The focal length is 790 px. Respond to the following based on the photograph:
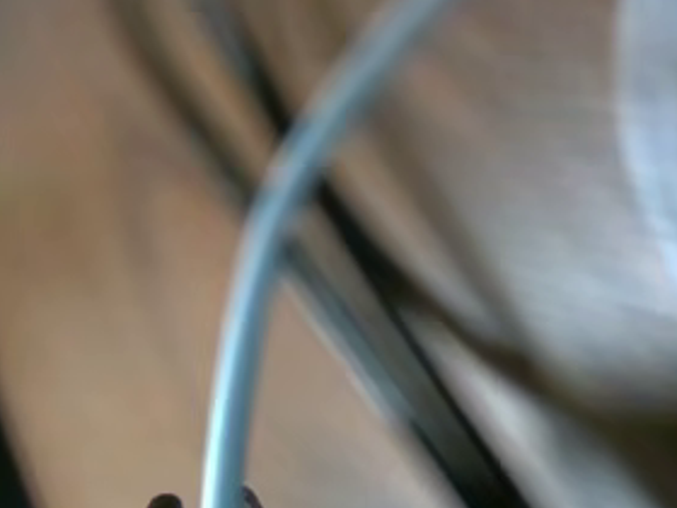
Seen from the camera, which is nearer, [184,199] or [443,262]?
[443,262]

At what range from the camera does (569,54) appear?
92 mm

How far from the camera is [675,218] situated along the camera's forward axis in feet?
0.282

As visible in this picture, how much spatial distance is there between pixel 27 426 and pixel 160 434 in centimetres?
10.9

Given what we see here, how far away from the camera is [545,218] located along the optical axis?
97mm

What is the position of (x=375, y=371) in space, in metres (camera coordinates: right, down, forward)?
(0.005, 0.018, 0.122)

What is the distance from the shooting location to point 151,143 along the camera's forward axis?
16.8cm

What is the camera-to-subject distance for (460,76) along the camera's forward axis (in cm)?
10.4

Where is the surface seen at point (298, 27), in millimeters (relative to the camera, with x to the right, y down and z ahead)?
(-7, -35, 126)

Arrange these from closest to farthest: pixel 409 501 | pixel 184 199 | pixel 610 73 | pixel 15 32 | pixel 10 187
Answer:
pixel 610 73, pixel 409 501, pixel 184 199, pixel 15 32, pixel 10 187

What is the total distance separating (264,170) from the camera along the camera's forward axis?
0.453 feet

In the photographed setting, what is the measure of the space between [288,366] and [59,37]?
4.63 inches

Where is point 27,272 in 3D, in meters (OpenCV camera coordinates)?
(-0.101, 0.006, 0.243)

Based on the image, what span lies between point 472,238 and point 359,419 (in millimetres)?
37

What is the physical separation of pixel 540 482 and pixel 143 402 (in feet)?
0.371

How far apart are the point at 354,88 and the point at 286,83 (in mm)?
16

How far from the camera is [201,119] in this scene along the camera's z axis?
0.496ft

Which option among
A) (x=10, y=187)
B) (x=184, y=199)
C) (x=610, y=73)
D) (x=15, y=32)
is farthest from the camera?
(x=10, y=187)

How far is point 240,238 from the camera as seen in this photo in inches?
5.75

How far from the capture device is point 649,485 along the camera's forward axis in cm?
9.2

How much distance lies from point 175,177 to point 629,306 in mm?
99

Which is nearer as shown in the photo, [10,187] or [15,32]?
[15,32]

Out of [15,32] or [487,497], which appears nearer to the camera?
[487,497]
